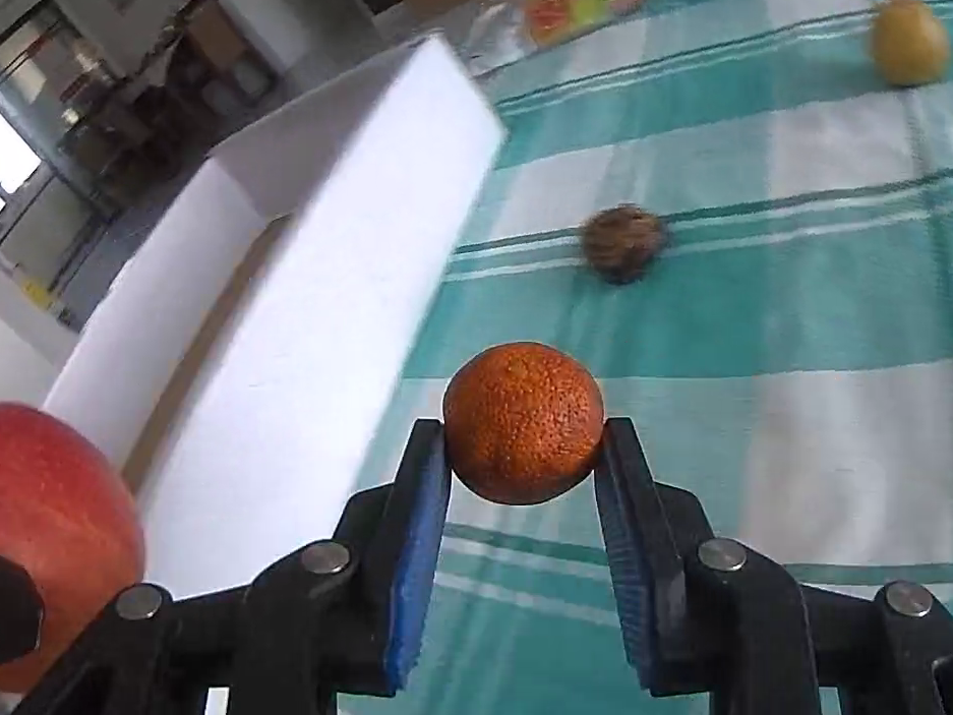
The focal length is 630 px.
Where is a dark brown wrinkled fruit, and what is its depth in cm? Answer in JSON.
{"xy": [619, 245], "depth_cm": 29.3}
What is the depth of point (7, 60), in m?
3.79
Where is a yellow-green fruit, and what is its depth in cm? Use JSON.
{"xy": [909, 42], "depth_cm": 26.3}
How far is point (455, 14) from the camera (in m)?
2.78
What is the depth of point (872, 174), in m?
0.26
